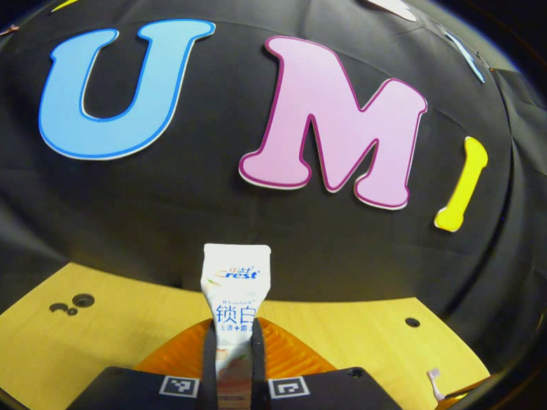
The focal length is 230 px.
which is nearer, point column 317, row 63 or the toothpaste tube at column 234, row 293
The toothpaste tube at column 234, row 293 is closest.
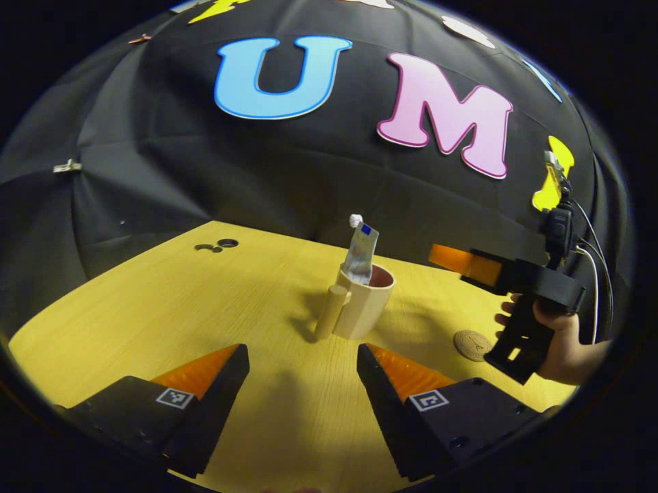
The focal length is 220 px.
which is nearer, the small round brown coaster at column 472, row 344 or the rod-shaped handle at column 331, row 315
The rod-shaped handle is closest.
